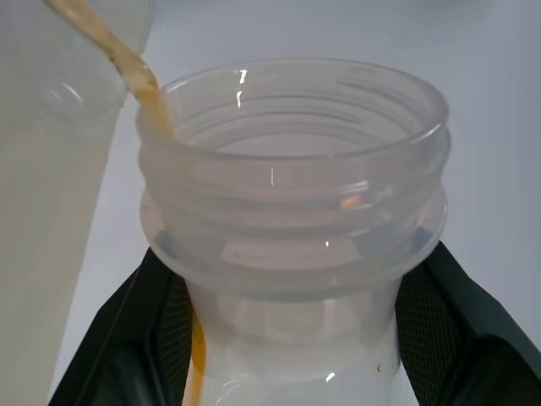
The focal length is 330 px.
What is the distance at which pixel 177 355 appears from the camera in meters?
0.067

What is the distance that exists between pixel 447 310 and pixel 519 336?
0.040 feet

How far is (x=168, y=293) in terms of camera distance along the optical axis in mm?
65

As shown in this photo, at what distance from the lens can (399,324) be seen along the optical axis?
0.077 metres

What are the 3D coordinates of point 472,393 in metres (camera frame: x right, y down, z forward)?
(0.037, 0.034, 0.060)

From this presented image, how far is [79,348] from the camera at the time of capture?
0.060m

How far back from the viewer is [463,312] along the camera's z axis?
6.0 cm

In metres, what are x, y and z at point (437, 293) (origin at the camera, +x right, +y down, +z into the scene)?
(0.034, 0.018, 0.065)

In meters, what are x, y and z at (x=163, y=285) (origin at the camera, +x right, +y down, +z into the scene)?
(-0.020, 0.016, 0.066)

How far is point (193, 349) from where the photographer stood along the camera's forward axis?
0.078 meters

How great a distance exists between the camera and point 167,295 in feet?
0.210

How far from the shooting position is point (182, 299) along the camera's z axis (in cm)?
7.0

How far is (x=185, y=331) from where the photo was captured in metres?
0.071
